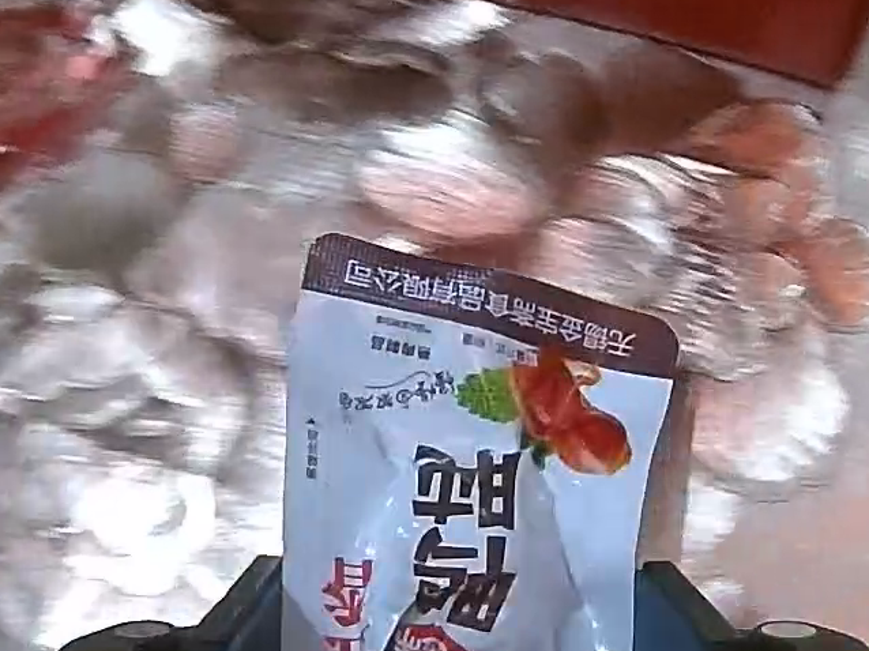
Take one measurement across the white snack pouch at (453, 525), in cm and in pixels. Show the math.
Real size ≈ 5.2 cm
Edge pixels: (284, 498), (636, 556)
Size in pixels = √((636 - 284)² + (556 - 498)²) = 357 px
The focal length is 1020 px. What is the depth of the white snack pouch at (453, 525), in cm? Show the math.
Distance = focal length × real size / size in pixels = 1020 × 5.2 / 357 = 14.9 cm
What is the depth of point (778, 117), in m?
0.22
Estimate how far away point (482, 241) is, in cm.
21.4
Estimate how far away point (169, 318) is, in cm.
21.3
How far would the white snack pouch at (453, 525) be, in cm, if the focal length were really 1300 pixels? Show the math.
Distance = focal length × real size / size in pixels = 1300 × 5.2 / 357 = 18.9 cm
